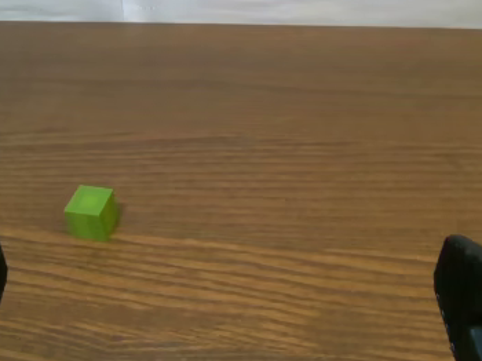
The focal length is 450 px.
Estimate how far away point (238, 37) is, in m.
0.601
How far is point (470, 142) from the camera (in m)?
0.401
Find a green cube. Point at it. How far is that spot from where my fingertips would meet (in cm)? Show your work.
Where the fingertips would meet: pixel (218, 257), depth ≈ 9.9 cm
Green cube: pixel (91, 210), depth ≈ 31.4 cm
Forward = object depth − fingertip depth = 31.4 − 9.9 = 21.5 cm
Right of the fingertips ≈ -8.8 cm
Down from the fingertips ≈ 3.3 cm
Distance = √(forward² + right² + down²) = √(21.5² + (-8.8)² + 3.3²) = 23.5 cm
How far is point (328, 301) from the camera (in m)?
0.274
